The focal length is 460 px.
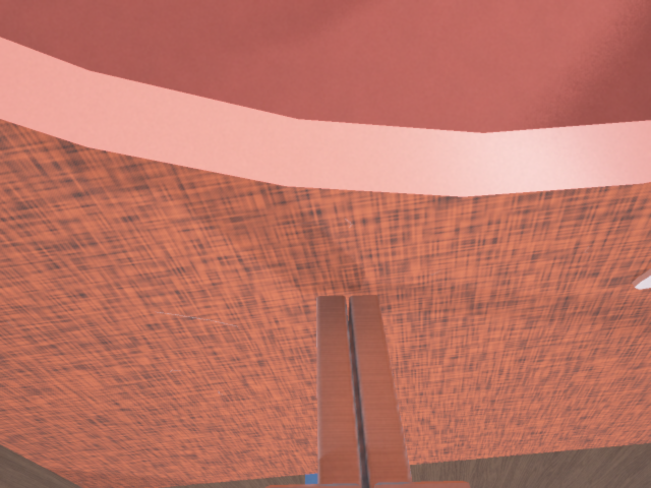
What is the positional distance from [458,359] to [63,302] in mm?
156

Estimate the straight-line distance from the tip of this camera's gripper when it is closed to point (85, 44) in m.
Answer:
0.14

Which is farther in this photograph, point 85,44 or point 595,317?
point 595,317

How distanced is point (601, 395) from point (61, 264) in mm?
250

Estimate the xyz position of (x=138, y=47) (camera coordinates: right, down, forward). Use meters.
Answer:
(-0.006, -0.007, 0.015)

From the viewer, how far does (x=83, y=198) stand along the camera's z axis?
0.13 meters

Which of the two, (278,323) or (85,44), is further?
(278,323)

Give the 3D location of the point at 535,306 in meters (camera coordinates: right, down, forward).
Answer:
(0.079, 0.023, 0.172)

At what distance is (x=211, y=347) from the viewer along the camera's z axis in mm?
185

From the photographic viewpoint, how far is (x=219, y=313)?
16.8 centimetres

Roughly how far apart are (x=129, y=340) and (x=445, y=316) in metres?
0.12

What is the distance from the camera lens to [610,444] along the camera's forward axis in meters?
0.29

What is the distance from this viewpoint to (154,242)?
13.9 cm

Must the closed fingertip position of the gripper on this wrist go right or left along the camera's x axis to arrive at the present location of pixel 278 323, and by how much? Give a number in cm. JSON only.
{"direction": "left", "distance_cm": 2.5}

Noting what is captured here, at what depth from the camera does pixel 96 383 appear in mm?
204

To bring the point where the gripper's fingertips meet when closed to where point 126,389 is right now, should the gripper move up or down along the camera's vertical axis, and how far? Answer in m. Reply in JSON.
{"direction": "down", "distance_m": 0.045}

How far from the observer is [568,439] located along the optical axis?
27.8 cm

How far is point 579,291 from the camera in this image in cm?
16.6

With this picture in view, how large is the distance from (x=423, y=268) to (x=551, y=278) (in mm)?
46

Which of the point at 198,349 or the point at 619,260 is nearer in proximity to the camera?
the point at 619,260

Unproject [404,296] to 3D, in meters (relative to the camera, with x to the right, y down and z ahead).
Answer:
(0.028, 0.019, 0.165)

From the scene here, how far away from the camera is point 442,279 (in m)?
0.16

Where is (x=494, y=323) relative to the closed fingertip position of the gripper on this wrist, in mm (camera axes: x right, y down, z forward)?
(59, 10, 25)

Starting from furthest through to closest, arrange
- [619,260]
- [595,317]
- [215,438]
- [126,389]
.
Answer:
[215,438], [126,389], [595,317], [619,260]

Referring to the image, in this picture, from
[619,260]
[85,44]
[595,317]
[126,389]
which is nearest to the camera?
[85,44]

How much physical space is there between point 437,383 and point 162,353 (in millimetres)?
124

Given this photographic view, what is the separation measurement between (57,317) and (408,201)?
0.429 feet
